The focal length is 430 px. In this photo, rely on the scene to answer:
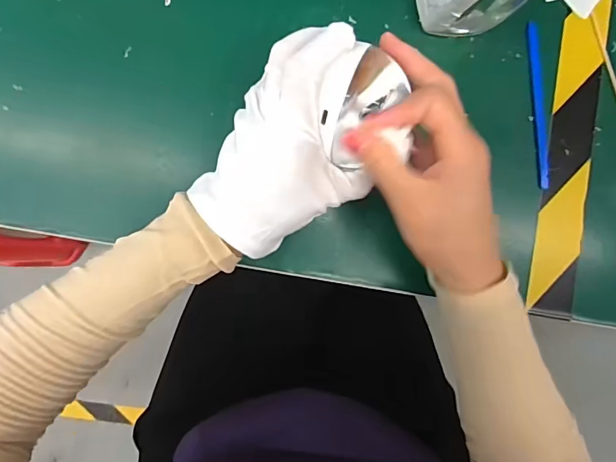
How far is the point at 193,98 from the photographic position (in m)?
0.30

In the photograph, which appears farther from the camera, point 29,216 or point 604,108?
point 604,108

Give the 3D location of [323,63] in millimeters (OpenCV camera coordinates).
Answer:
(8, -90, 222)

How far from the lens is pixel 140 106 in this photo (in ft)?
0.96

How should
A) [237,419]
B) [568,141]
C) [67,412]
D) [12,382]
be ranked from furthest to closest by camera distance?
[67,412] > [237,419] > [568,141] > [12,382]

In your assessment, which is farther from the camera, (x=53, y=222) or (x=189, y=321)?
(x=189, y=321)

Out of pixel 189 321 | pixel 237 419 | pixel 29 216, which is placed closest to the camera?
pixel 29 216

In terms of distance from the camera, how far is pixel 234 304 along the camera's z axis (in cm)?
53.4

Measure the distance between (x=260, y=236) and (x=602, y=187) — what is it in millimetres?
312

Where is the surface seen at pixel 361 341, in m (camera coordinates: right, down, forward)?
(0.058, 0.119, 0.490)

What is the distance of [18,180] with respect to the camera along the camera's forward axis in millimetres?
285

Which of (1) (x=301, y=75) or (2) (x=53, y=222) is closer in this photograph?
(1) (x=301, y=75)

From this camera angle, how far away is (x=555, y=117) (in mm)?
343

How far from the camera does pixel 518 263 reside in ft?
1.13

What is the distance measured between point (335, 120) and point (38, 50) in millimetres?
214

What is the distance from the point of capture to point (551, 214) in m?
0.34

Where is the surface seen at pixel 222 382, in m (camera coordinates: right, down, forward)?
(-0.101, 0.174, 0.526)

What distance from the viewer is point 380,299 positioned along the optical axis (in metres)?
0.48

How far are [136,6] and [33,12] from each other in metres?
0.07

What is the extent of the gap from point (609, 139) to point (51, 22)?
0.44 meters

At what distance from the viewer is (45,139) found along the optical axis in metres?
0.29

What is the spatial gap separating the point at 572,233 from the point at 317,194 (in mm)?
219

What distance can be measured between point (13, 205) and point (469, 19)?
350mm
